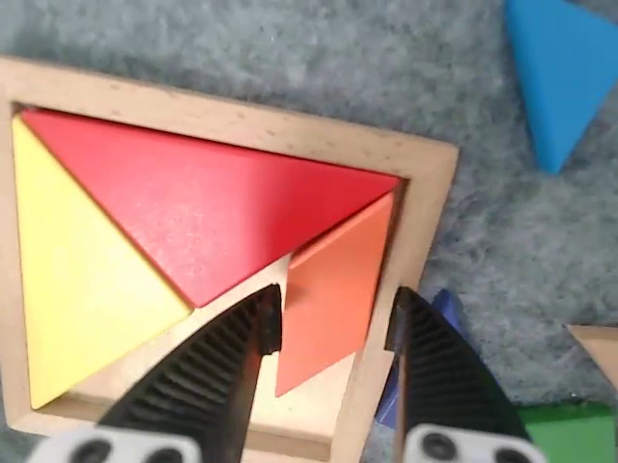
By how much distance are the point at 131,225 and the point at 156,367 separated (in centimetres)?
4.5

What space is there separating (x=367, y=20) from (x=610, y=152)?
2.87 inches

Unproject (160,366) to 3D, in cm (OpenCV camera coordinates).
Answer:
(-3.0, 2.9, 9.2)

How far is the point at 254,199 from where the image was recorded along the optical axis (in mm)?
116

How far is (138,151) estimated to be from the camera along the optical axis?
11.3 centimetres

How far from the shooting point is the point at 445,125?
11.6 cm

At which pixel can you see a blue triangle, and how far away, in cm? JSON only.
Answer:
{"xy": [565, 68], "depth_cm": 10.1}

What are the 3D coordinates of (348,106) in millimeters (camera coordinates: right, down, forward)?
(12, -32, 117)

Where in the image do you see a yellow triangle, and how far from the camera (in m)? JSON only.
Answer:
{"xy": [88, 280], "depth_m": 0.128}

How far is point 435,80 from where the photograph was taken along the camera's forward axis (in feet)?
0.370

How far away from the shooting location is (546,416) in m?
0.143

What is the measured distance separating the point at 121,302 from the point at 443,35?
115 mm

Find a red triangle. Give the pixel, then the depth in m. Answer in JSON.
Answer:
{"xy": [213, 213], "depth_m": 0.118}

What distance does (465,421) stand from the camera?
0.080 metres

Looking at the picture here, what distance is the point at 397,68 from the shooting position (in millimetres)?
112

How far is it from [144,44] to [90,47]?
1.5 centimetres

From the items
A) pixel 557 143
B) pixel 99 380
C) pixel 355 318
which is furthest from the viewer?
pixel 99 380

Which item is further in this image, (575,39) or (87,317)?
(87,317)

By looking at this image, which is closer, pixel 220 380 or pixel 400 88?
pixel 220 380

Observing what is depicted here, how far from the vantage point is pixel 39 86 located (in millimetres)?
108
